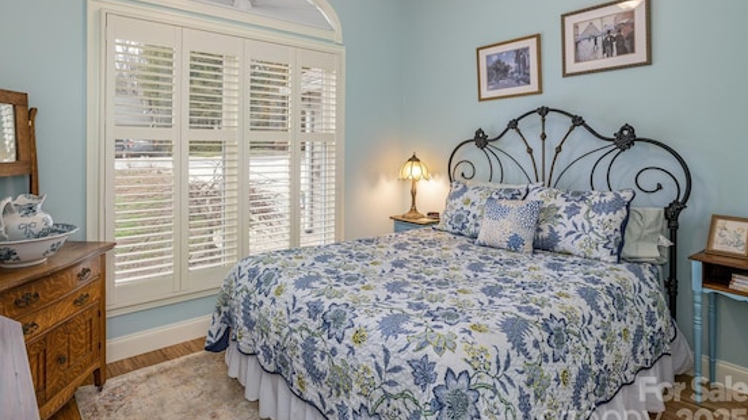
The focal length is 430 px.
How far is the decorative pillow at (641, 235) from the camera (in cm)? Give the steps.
Opposite edges: (643, 206), (643, 262)
True span ≈ 31.7 cm
Span in the image = 262 − 206 = 56 px
Distance = focal length × true span / span in the image = 430 × 31.7 / 56 = 243.4 cm
